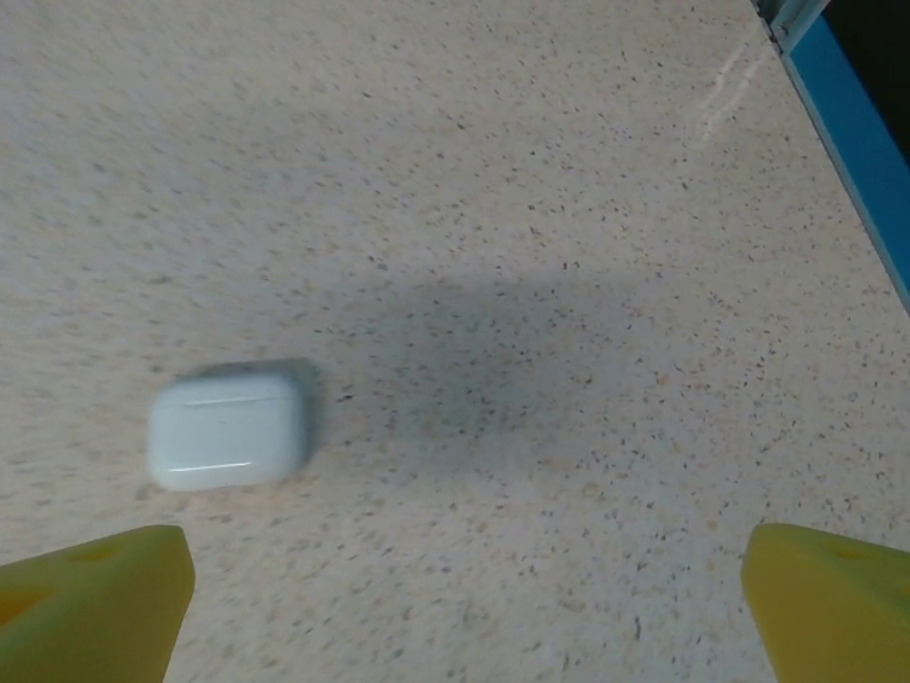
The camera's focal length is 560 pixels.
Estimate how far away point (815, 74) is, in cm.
42.4
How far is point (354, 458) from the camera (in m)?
0.233
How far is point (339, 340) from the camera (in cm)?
25.5
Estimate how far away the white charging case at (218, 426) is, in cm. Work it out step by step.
True span ≈ 6.5 cm
Edges: (148, 433), (320, 417)
Span in pixels = √((320 - 148)² + (433 - 417)²) = 173 px
Distance from the camera = focal length · true span / span in pixels = 560 · 6.5 / 173 = 21.0 cm
